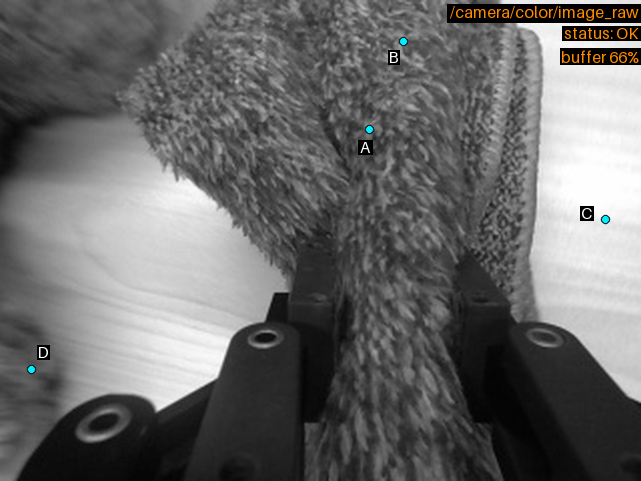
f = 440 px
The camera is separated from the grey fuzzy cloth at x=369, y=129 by 11 centimeters.
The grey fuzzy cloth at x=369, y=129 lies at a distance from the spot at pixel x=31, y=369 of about 12 centimeters.
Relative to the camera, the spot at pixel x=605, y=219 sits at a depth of 14 centimeters.
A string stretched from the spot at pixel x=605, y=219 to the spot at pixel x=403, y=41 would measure 9 centimeters.
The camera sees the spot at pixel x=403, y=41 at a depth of 13 centimeters.
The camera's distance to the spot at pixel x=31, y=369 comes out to 14 centimeters.
